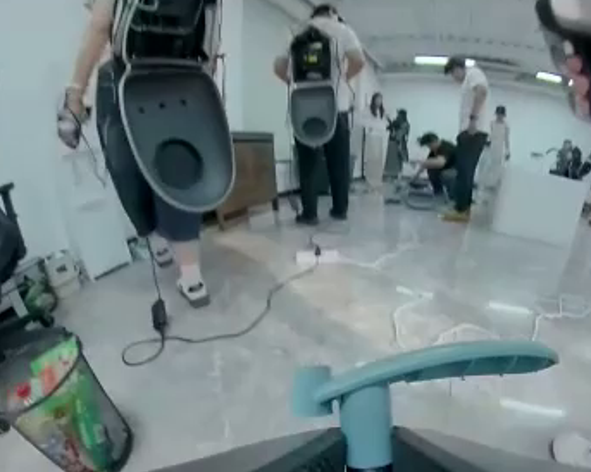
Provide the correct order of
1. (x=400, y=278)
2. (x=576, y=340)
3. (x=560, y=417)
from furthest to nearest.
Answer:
(x=400, y=278), (x=576, y=340), (x=560, y=417)

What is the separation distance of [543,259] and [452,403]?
5.113 feet

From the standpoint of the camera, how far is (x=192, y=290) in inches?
45.43

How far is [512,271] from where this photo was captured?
1.167 meters

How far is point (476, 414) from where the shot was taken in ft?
1.463

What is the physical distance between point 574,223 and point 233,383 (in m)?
2.662

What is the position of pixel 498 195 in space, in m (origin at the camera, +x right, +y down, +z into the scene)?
(1.693, -0.451, 1.846)

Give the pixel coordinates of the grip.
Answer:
(431, 371)

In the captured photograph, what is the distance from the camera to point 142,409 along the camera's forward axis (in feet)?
2.057

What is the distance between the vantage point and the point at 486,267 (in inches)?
49.03

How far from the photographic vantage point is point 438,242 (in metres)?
1.700

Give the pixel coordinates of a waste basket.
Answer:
(64,410)

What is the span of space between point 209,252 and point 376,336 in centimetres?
139.4

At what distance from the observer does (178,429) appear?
554 millimetres

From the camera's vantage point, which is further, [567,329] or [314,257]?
[314,257]

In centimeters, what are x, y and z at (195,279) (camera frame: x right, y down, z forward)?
(-44.8, 18.0, 117.0)

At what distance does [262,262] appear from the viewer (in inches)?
61.83

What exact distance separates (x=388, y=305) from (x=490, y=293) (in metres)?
0.533

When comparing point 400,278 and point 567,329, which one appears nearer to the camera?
point 567,329
